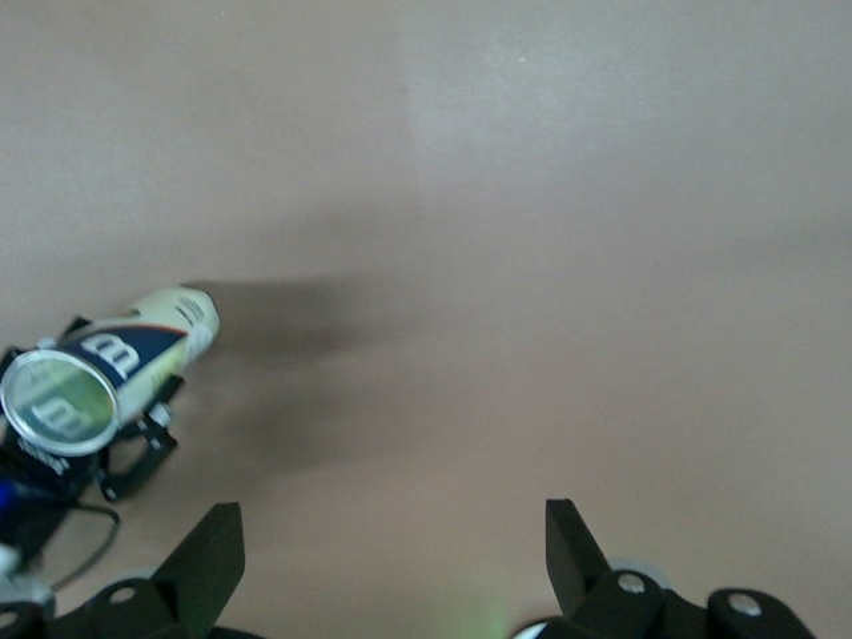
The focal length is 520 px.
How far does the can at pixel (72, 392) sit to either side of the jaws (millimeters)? Roughly 264 millimeters to the left for the can at pixel (72, 392).
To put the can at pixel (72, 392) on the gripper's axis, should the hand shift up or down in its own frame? In the tool frame, pointing straight at the can at pixel (72, 392) requires the gripper to move down.
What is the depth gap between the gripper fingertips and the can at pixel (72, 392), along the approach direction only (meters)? Estimated 0.234 meters.
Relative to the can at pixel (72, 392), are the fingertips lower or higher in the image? In the image, the fingertips appear lower than the can at pixel (72, 392).
